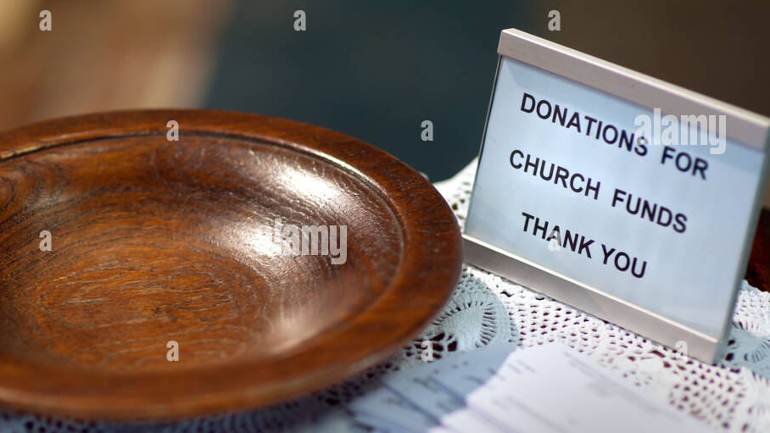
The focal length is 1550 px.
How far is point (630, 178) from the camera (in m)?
0.680
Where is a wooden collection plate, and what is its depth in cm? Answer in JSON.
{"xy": [142, 263], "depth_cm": 73.2}
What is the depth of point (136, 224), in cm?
75.6
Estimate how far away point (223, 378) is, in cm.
59.0
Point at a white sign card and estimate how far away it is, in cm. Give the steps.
Position in the image: (619, 191)
Endpoints: (493, 95), (738, 286)
Size in the image = √((738 - 493)² + (286 - 95)²) = 311 px
Actual size ≈ 13.8 cm
Depth = focal length × actual size / size in the image = 1550 × 13.8 / 311 = 68.8 cm
